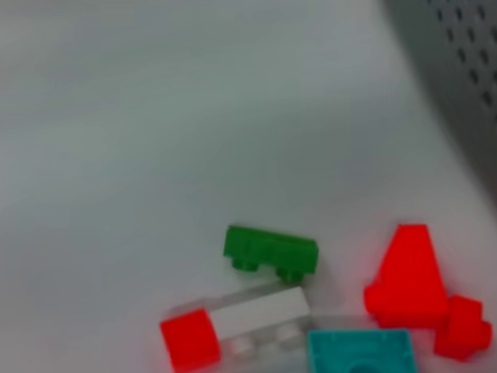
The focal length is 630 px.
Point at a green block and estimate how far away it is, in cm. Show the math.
Location: (252, 248)
Edges: (224, 247), (316, 264)
Apparent size = √((316 − 224)² + (264 − 247)²) = 94 px
Actual size ≈ 3.2 cm
Depth = focal length × actual size / apparent size = 630 × 3.2 / 94 = 21.4 cm
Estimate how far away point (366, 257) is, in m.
0.227
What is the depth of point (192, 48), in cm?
28.9
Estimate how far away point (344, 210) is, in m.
0.238
